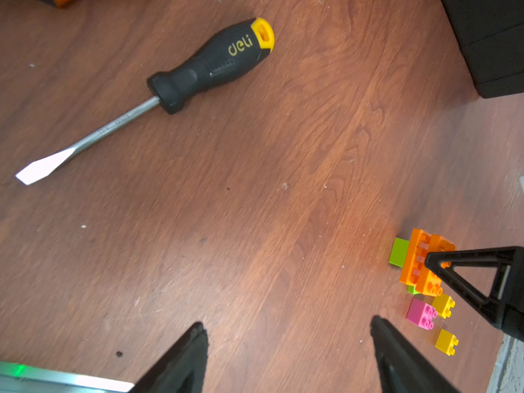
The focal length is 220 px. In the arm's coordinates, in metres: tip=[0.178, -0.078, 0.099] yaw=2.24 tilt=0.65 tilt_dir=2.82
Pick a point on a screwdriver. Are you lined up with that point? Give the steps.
Screwdriver: at (239, 46)
Going straight down, the gripper lands at: (228, 253)
Error right in the image ≈ 0.005 m
Error up in the image ≈ 0.136 m
Image right, in the arm's axes = (cos(yaw), sin(yaw)) = (cos(2.24), sin(2.24)) = (-0.620, 0.784)
Image up, in the arm's axes = (-sin(yaw), cos(yaw)) = (-0.784, -0.620)
Move = error right × image right + error up × image up = 0.005 × (-0.620, 0.784) + 0.136 × (-0.784, -0.620) = (-0.110, -0.080) m
New position = tip + move = (0.178, -0.078) + (-0.110, -0.080) = (0.068, -0.158) m
Distance to move = √((-0.110)² + (-0.080)²) = 0.136 m
Lined up (within 0.02 m)? 0.136 ≥ 0.02, so no
